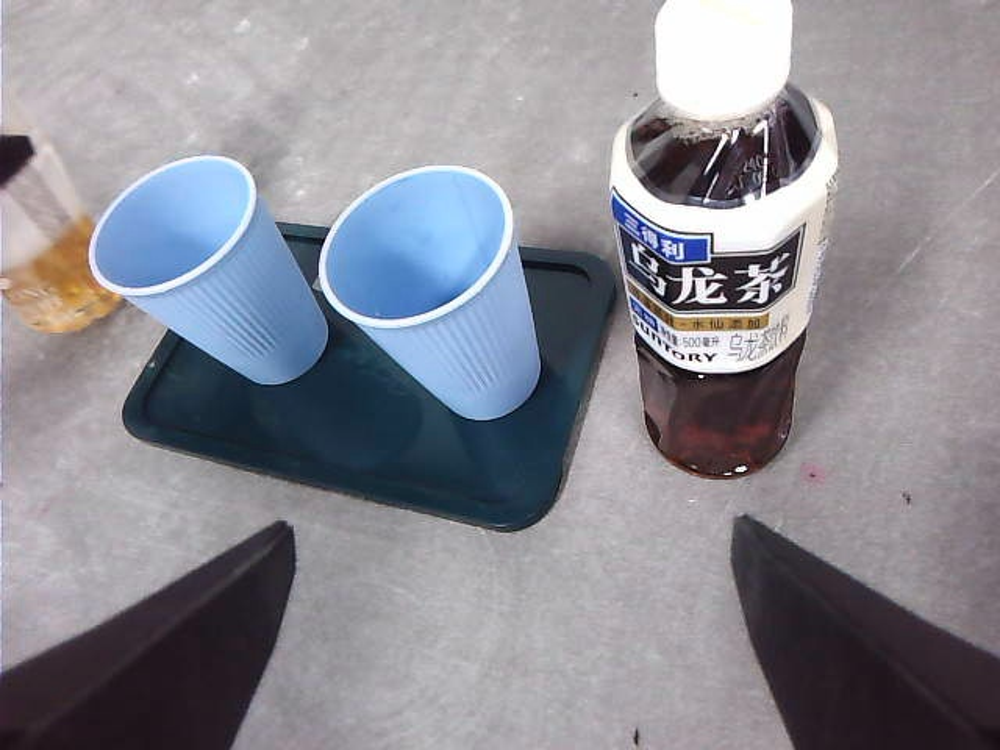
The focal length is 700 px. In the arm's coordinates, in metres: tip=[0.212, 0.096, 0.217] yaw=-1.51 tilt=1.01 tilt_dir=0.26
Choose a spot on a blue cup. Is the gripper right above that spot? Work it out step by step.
Blue cup: pixel (189, 246)
Where the gripper would land: (660, 723)
Gap right in the picture ≈ -0.204 m
Gap up in the picture ≈ 0.218 m
Picture right, in the arm's axes = (cos(yaw), sin(yaw)) = (cos(-1.51), sin(-1.51)) = (0.061, -0.998)
Picture up, in the arm's axes = (-sin(yaw), cos(yaw)) = (0.998, 0.061)
Move = gap right × picture right + gap up × picture up = -0.204 × (0.061, -0.998) + 0.218 × (0.998, 0.061) = (0.205, 0.217) m
Goal = tip + move = (0.212, 0.096) + (0.205, 0.217) = (0.417, 0.313) m
Distance to move = √(0.205² + 0.217²) = 0.299 m
Lined up (within 0.02 m)? 0.299 ≥ 0.02, so no
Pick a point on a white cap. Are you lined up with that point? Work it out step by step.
White cap: pixel (724, 50)
Where the gripper would land: (660, 723)
Gap right in the picture ≈ 0.054 m
Gap up in the picture ≈ 0.106 m
Picture right, in the arm's axes = (cos(yaw), sin(yaw)) = (cos(-1.51), sin(-1.51)) = (0.061, -0.998)
Picture up, in the arm's axes = (-sin(yaw), cos(yaw)) = (0.998, 0.061)
Move = gap right × picture right + gap up × picture up = 0.054 × (0.061, -0.998) + 0.106 × (0.998, 0.061) = (0.109, -0.047) m
Goal = tip + move = (0.212, 0.096) + (0.109, -0.047) = (0.321, 0.049) m
Distance to move = √(0.109² + (-0.047)²) = 0.119 m
Lined up (within 0.02 m)? 0.119 ≥ 0.02, so no
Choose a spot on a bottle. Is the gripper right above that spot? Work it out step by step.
Bottle: pixel (724, 171)
Where the gripper would land: (660, 723)
Gap right in the picture ≈ 0.050 m
Gap up in the picture ≈ 0.096 m
Picture right, in the arm's axes = (cos(yaw), sin(yaw)) = (cos(-1.51), sin(-1.51)) = (0.061, -0.998)
Picture up, in the arm's axes = (-sin(yaw), cos(yaw)) = (0.998, 0.061)
Move = gap right × picture right + gap up × picture up = 0.050 × (0.061, -0.998) + 0.096 × (0.998, 0.061) = (0.099, -0.044) m
Goal = tip + move = (0.212, 0.096) + (0.099, -0.044) = (0.311, 0.052) m
Distance to move = √(0.099² + (-0.044)²) = 0.108 m
Lined up (within 0.02 m)? 0.108 ≥ 0.02, so no
